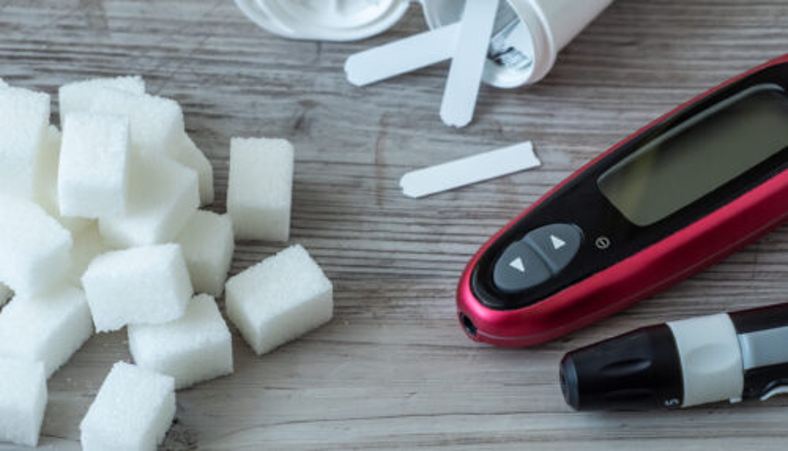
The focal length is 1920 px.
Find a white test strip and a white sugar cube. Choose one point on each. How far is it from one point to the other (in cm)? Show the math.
White test strip: pixel (468, 171), depth ≈ 42.7 cm
White sugar cube: pixel (137, 286), depth ≈ 38.2 cm
Gap in the image plane ≈ 7.2 cm
Depth gap = 42.7 − 38.2 = 4.5 cm
Straight-line distance = √(gap in the image plane² + depth gap²) = √(7.2² + 4.5²) = 8.5 cm
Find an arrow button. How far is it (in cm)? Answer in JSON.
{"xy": [519, 268], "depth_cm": 39.0}
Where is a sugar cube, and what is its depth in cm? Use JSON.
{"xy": [279, 298], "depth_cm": 39.3}
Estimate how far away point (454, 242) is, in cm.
41.7
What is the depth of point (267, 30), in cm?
45.1
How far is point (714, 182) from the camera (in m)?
0.402
